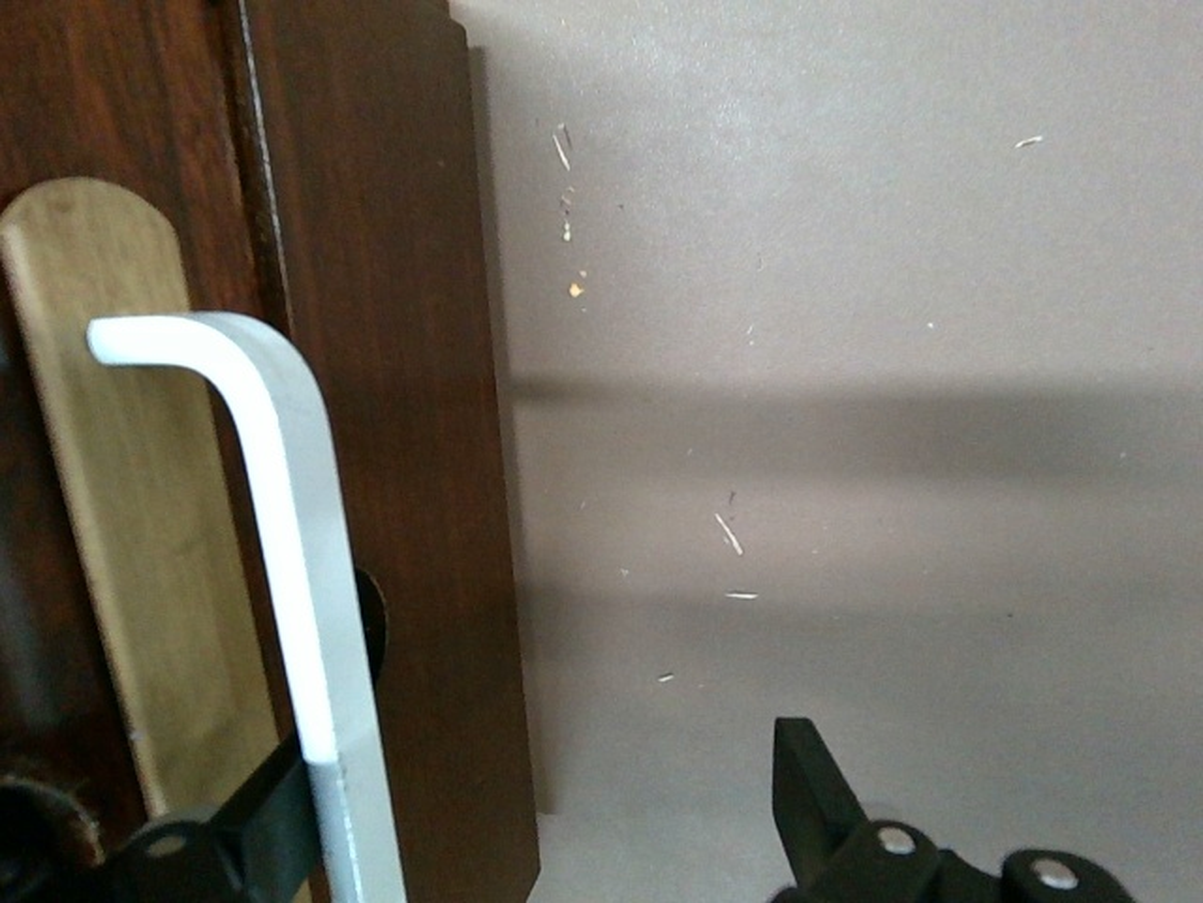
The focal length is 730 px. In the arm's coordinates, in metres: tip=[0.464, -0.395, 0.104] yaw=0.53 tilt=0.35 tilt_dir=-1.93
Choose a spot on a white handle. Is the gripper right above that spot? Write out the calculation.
White handle: pixel (260, 375)
Going straight down, the gripper lands at: (662, 539)
Offset right in the picture: about -0.033 m
Offset up in the picture: about 0.088 m
Picture right, in the arm's axes = (cos(yaw), sin(yaw)) = (cos(0.53), sin(0.53)) = (0.863, 0.506)
Picture up, in the arm's axes = (-sin(yaw), cos(yaw)) = (-0.506, 0.863)
Move = offset right * picture right + offset up * picture up = -0.033 * (0.863, 0.506) + 0.088 * (-0.506, 0.863) = (-0.073, 0.059) m
Goal = tip + move = (0.464, -0.395) + (-0.073, 0.059) = (0.391, -0.336) m
Distance to move = sqrt((-0.073)^2 + 0.059^2) = 0.094 m
Lined up (within 0.02 m)? 0.094 >= 0.02, so no
